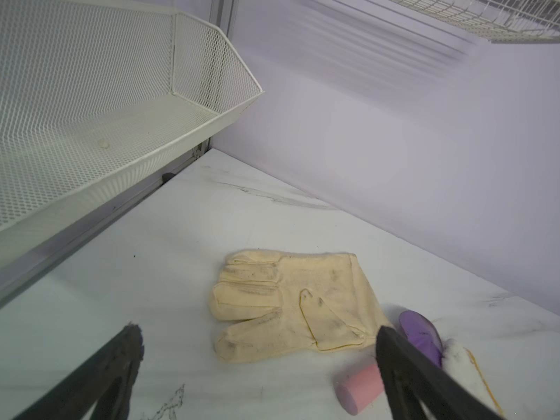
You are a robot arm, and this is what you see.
**Which has more distance from the camera: the surface at (235, 287) or the surface at (252, 210)? Answer in a sentence.**
Given the surface at (252, 210) and the surface at (235, 287), the farther one from the lens is the surface at (252, 210).

**Tell me how far into the scene the surface at (191, 204) sits, measured from the camera. Use inches. Answer in a sentence.**
Seen from the camera, the surface at (191, 204) lies at a depth of 14.9 inches.

**How far into the scene is the surface at (200, 284), counting from the camera, in inches? Answer in a sentence.**
Along the camera's viewing axis, the surface at (200, 284) is 11.4 inches out.

**Quick one: depth of the surface at (316, 259), in inches? Answer in a sentence.**
The camera's distance to the surface at (316, 259) comes out to 14.9 inches.

**Give the 3D distance separating the surface at (200, 284) and the surface at (316, 259). Use inches. Answer in a sentence.**
The Euclidean distance from the surface at (200, 284) to the surface at (316, 259) measures 7.1 inches.

**What's the distance to the surface at (276, 94) from the camera position, in inches? Answer in a sentence.**
The surface at (276, 94) has a depth from the camera of 18.7 inches.

**Checking: how far is the surface at (259, 380) from my camera right now, in inches? Answer in a sentence.**
From where the picture was taken, the surface at (259, 380) is about 9.4 inches away.

